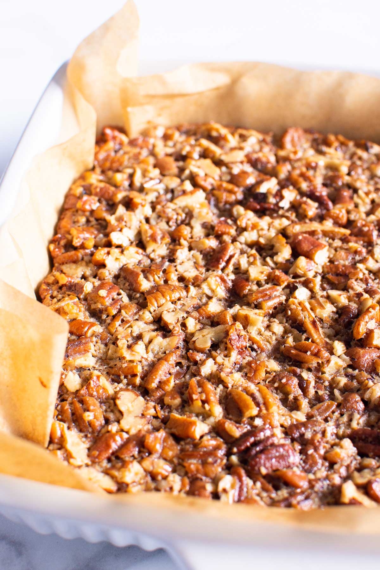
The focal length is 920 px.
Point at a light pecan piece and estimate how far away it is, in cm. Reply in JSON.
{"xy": [306, 353], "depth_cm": 35.7}
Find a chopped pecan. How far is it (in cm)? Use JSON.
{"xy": [275, 459], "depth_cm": 32.2}
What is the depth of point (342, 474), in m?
0.322
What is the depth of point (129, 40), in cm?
45.3
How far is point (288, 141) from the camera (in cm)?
47.2
